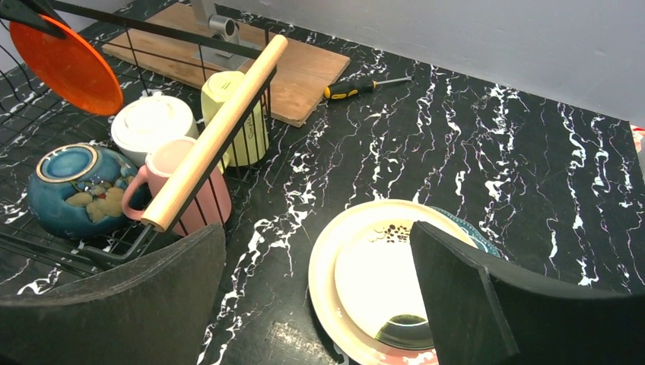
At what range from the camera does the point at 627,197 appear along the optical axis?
0.522m

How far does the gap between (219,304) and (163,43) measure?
548 mm

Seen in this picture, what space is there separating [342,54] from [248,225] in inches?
17.63

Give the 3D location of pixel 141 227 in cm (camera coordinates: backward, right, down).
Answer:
(-42.6, -23.5, 5.4)

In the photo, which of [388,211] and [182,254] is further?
[388,211]

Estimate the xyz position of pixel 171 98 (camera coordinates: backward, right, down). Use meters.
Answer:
(-0.473, -0.219, -0.126)

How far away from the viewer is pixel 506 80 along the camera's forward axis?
677 millimetres

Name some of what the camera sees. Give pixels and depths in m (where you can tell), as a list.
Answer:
- teal plate (487, 245)
- wooden rod handle (217, 129): 0.272 m
- cream plate (373, 266): 0.386 m

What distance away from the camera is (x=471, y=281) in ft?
0.297

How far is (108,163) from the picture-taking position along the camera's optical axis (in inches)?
15.19

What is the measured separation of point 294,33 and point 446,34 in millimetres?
326

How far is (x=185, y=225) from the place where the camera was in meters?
0.373

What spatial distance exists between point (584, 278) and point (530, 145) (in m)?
0.242

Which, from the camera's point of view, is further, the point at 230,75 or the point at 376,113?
the point at 376,113

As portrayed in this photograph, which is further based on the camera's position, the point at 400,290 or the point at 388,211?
the point at 388,211

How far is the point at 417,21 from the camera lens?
0.659 meters

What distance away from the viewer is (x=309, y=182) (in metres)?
0.494

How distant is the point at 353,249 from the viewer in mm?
396
